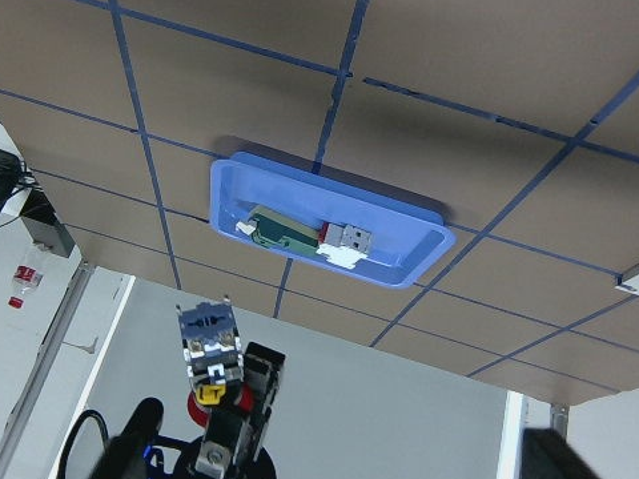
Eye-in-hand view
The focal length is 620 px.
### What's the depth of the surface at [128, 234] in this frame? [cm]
121.1 cm

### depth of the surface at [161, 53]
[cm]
65.4 cm

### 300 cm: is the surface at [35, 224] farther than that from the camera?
no

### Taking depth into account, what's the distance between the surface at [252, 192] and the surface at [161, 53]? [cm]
28.8 cm

